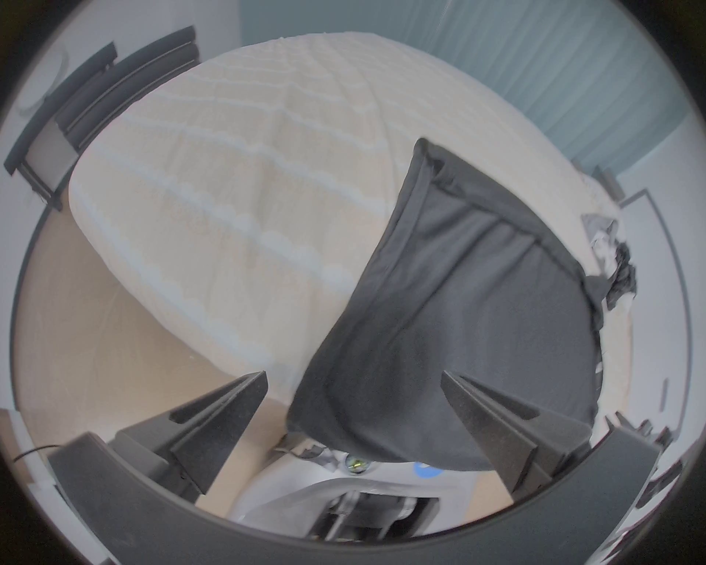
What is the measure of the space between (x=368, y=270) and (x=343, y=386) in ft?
0.28

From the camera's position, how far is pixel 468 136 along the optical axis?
0.837 ft

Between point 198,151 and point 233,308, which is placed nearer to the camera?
point 233,308

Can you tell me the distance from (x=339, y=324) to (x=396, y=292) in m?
0.05

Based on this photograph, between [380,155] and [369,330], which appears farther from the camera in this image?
[380,155]

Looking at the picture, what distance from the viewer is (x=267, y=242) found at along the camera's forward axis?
137mm

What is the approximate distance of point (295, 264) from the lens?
0.14 metres

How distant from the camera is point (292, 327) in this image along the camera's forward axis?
0.13m

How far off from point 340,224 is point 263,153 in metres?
0.11

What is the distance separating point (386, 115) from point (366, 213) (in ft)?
0.62

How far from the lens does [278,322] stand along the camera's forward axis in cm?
12.6

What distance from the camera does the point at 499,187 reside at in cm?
22.1

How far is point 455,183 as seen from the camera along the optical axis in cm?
19.4

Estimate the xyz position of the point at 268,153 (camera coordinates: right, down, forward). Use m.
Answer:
(-0.083, -0.128, 0.159)

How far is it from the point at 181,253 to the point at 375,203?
17.1cm

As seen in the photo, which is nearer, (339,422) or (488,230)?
(339,422)

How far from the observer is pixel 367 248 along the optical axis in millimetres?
153

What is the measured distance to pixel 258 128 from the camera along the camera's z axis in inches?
6.55

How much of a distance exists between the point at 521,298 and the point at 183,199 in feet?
1.19

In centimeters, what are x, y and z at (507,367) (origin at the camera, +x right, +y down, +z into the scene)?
(15.5, 8.5, 14.7)

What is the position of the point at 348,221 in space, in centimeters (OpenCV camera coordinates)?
(-0.2, -5.0, 15.6)
